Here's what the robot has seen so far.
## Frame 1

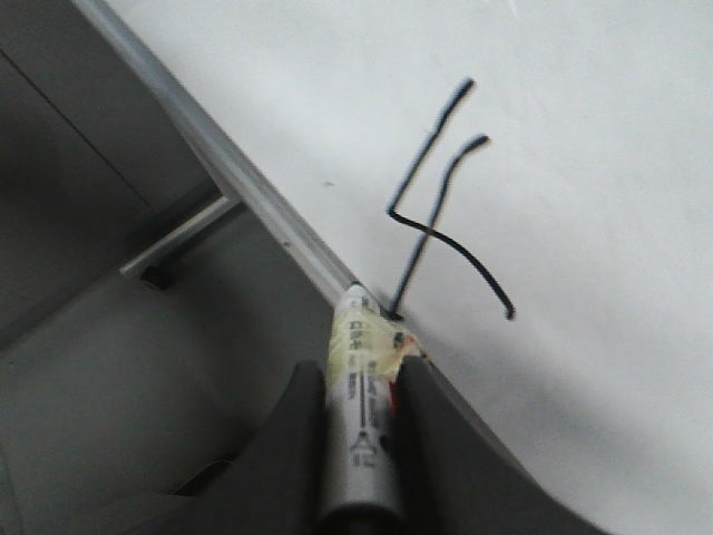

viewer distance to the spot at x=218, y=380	121cm
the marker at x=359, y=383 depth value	11cm
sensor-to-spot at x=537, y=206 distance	18cm
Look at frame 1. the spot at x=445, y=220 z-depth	21cm
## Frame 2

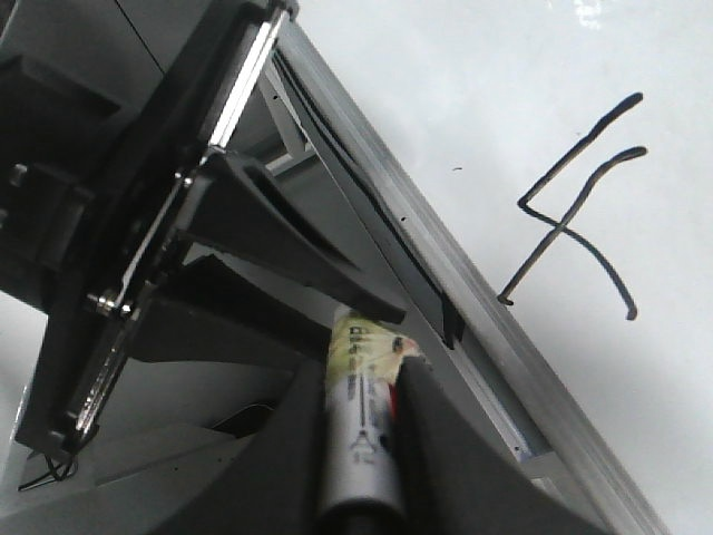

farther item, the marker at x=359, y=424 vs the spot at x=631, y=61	The spot at x=631, y=61
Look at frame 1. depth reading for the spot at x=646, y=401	17cm
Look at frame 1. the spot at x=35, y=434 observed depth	123cm
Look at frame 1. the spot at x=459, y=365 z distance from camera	21cm
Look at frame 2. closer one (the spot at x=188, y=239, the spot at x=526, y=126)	The spot at x=188, y=239
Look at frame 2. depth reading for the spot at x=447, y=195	26cm
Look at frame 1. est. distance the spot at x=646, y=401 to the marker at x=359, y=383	11cm
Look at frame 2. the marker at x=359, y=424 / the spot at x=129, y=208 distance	9cm
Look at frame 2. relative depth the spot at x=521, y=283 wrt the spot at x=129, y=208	8cm
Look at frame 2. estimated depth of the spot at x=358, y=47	29cm
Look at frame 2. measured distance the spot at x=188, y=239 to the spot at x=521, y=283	14cm
